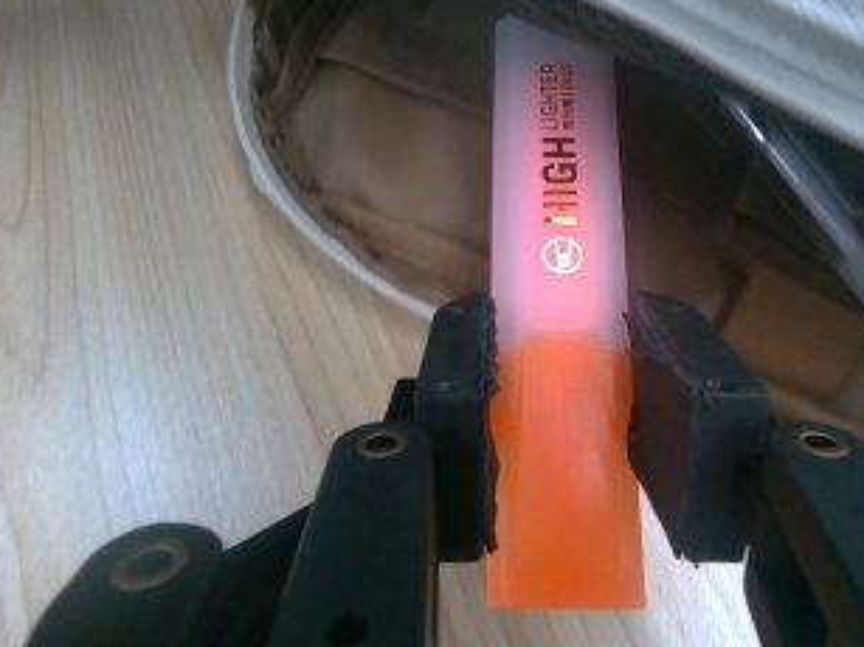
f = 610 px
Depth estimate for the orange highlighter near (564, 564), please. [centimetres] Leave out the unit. 7.5
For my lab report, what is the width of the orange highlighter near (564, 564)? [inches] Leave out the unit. 0.7
